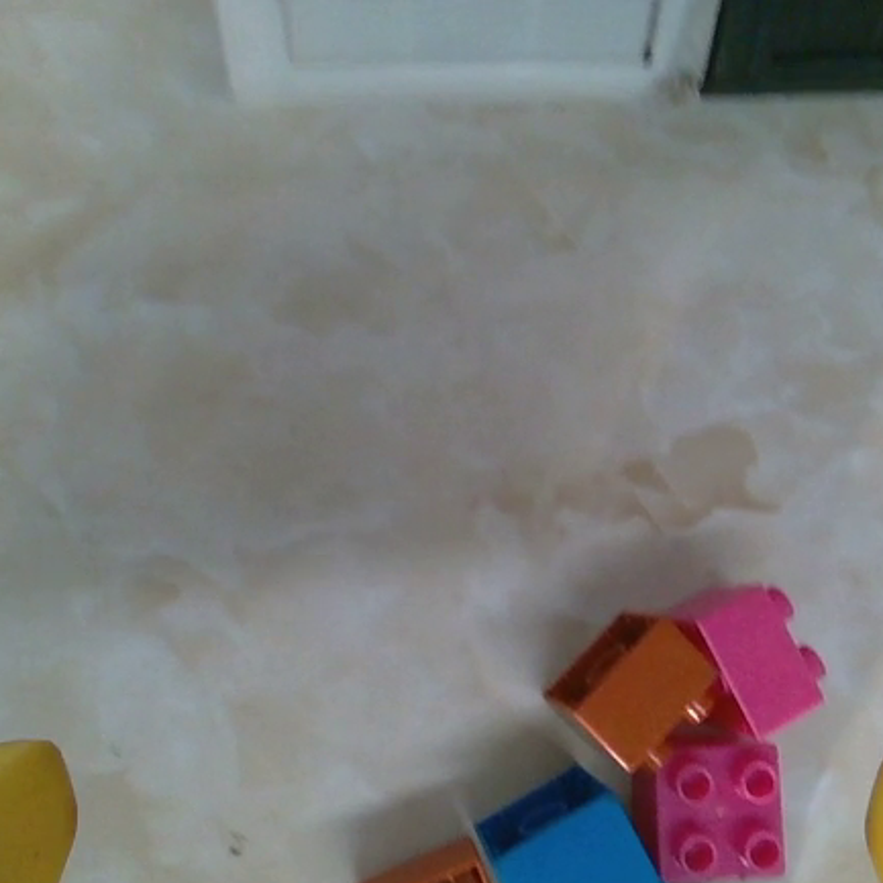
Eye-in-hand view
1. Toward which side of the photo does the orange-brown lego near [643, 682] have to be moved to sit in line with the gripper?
left
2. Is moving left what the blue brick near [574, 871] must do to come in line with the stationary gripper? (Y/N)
Y
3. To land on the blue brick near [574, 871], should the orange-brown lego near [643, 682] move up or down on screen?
down
